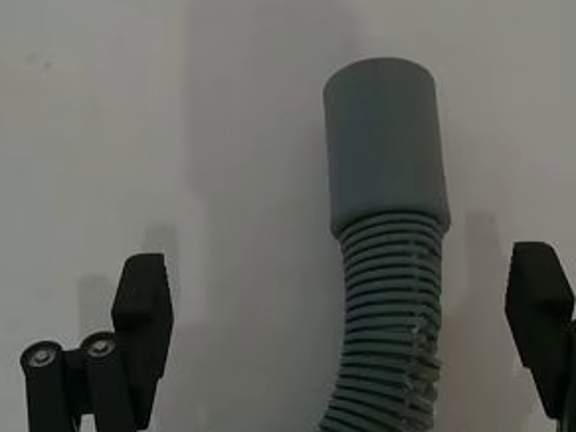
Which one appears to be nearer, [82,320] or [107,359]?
[107,359]

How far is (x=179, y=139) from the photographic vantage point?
0.225 metres

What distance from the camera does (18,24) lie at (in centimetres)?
23.7

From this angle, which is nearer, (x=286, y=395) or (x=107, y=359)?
(x=107, y=359)

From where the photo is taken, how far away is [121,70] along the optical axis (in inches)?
9.13

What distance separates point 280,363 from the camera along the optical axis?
204 millimetres

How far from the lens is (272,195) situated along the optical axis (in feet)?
0.720

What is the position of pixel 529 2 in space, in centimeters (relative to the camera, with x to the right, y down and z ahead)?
(7.5, -6.7, 23.8)

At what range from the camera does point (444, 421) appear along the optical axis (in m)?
0.199

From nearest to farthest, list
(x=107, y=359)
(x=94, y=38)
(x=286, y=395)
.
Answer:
(x=107, y=359) < (x=286, y=395) < (x=94, y=38)

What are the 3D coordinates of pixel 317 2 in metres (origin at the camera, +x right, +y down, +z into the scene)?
(0.009, -0.066, 0.239)

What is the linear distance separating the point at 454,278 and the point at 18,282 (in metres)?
0.118

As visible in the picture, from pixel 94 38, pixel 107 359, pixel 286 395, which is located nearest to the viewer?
pixel 107 359

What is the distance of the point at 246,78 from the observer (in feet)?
0.758

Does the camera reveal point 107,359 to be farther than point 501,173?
No

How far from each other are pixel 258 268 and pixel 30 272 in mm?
61

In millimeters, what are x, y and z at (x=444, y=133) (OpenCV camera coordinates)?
(46, -24, 225)

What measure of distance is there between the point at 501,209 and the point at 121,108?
4.46 inches

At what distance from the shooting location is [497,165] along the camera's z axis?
0.222m

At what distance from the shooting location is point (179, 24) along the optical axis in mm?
237

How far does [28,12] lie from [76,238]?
0.075 m

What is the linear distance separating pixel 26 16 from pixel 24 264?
0.258 feet
